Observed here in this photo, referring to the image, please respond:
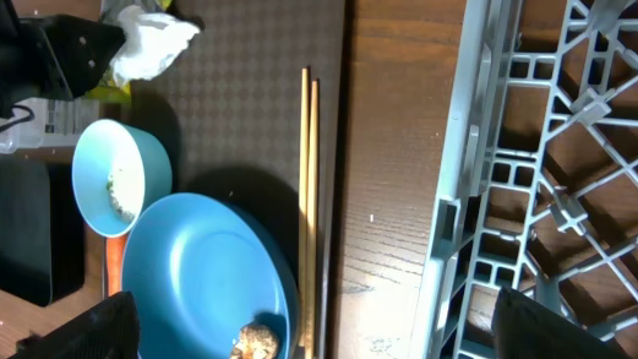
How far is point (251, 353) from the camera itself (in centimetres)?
34.9

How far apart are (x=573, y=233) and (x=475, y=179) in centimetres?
8.5

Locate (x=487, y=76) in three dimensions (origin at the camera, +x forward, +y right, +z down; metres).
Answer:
(0.213, 0.091, -0.055)

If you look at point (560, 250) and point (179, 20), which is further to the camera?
point (179, 20)

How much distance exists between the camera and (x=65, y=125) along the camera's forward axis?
440mm

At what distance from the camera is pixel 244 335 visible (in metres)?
0.353

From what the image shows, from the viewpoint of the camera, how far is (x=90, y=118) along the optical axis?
1.526ft

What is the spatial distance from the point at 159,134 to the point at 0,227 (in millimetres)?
388

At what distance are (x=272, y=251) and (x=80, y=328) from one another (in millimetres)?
255

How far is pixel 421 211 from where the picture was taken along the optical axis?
0.979ft

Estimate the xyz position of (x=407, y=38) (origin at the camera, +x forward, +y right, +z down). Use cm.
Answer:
(29.6, 6.6, -10.5)

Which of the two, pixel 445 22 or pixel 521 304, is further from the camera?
pixel 445 22

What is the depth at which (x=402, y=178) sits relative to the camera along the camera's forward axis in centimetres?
30.4

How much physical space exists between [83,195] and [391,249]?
341mm

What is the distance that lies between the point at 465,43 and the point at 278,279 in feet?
0.709

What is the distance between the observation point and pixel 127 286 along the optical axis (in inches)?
15.36

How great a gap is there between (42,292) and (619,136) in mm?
652

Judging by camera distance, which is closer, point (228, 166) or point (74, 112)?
point (228, 166)

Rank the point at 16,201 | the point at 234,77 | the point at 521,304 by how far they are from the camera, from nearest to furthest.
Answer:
the point at 521,304 < the point at 234,77 < the point at 16,201

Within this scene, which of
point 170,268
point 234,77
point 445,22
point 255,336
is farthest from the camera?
point 170,268

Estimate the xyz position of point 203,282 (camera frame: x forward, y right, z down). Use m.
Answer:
(0.403, -0.116, 0.104)

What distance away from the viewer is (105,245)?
48.6cm

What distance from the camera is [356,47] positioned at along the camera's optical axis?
316 mm
